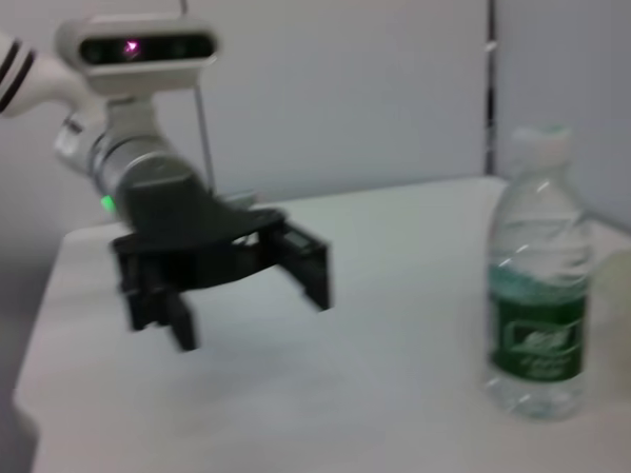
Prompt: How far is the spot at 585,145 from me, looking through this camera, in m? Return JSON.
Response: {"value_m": 0.743}

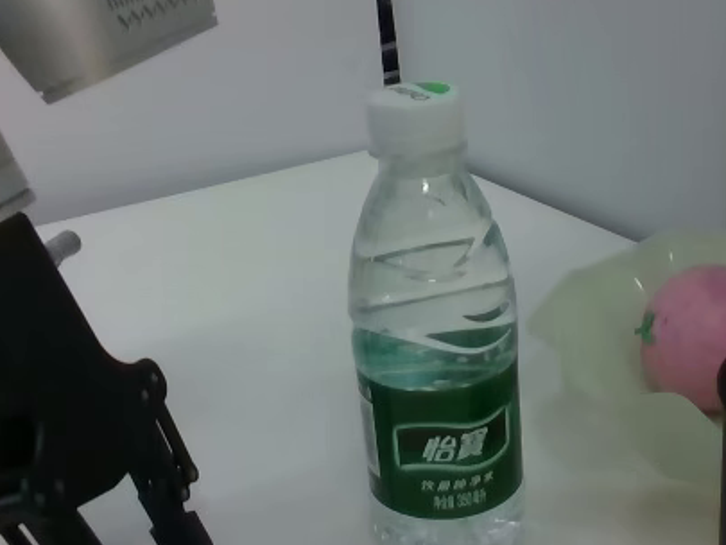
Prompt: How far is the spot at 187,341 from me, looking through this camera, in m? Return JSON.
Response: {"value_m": 0.625}

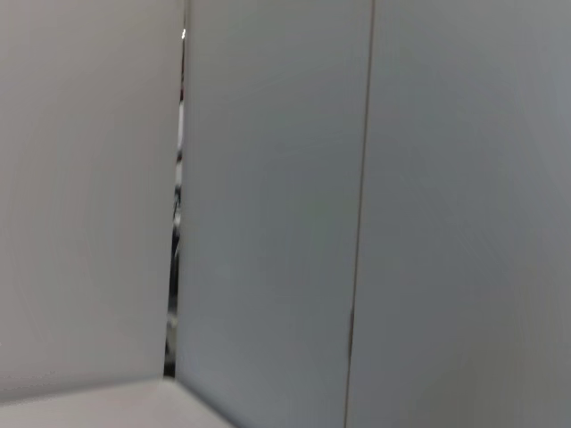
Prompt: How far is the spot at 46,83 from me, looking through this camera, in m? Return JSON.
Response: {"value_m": 0.705}

